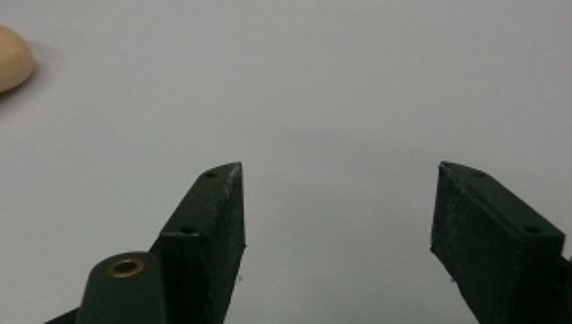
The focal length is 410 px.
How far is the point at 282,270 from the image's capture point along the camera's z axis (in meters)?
0.144

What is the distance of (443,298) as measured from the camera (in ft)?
0.439

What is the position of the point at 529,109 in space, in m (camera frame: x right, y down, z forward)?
(0.116, -0.025, 0.187)

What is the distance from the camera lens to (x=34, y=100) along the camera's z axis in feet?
0.689

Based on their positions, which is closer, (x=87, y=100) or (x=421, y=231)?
(x=421, y=231)

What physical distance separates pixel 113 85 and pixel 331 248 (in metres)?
0.143

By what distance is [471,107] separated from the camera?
0.625 feet

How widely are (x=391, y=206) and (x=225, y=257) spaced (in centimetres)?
9.1

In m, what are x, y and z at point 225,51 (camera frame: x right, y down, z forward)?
(-0.033, -0.061, 0.228)

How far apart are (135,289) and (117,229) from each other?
4.13 inches

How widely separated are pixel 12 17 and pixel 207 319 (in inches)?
10.75

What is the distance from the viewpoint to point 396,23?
0.238 meters

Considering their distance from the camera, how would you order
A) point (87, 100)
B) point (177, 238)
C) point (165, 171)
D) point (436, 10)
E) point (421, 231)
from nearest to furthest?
point (177, 238), point (421, 231), point (165, 171), point (87, 100), point (436, 10)

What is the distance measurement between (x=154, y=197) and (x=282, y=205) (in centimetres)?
5.2

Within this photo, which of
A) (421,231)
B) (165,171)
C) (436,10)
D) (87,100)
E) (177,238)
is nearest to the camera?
(177,238)

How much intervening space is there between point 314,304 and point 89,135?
0.425 feet

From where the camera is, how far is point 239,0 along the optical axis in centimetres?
26.2

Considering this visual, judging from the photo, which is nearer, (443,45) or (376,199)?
(376,199)

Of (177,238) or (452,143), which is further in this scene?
(452,143)

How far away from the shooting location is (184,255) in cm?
7.0

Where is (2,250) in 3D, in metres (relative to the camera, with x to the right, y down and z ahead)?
(-0.106, 0.033, 0.156)

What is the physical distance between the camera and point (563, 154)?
0.170 meters

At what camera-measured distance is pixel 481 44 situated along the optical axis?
8.73 inches
